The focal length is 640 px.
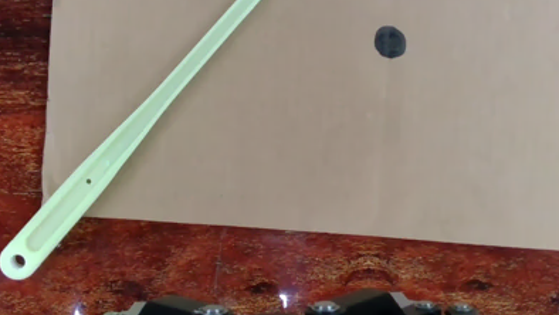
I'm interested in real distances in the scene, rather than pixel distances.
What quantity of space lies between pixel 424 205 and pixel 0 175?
0.29 meters

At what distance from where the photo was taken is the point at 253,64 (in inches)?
17.07

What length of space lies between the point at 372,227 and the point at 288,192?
0.06m

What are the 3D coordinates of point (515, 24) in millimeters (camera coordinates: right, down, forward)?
(161, -90, 436)

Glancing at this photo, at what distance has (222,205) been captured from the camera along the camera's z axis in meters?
0.44

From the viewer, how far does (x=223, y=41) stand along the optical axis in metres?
0.43

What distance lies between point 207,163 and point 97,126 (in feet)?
0.26

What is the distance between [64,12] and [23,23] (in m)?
0.03

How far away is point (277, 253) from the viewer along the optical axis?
44.5 cm

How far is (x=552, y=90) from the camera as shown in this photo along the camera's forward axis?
0.44 metres

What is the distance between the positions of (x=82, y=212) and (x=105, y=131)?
0.06 meters

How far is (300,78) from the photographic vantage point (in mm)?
435

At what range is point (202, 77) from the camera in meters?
0.43

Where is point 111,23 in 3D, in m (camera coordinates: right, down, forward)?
(-0.114, -0.091, 0.431)

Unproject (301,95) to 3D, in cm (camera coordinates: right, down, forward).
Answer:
(1.5, -4.2, 43.5)

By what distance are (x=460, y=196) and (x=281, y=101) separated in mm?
139

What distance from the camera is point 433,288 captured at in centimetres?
45.0

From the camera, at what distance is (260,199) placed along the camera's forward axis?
1.441 ft
